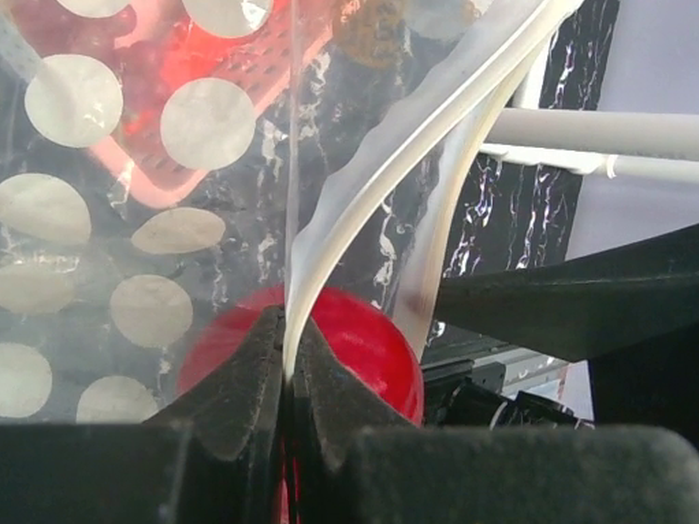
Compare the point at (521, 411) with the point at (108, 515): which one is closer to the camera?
point at (108, 515)
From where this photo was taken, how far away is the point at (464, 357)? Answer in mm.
678
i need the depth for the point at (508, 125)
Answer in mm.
408
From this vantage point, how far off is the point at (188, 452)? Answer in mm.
35
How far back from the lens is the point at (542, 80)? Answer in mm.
661
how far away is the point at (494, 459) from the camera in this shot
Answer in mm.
33
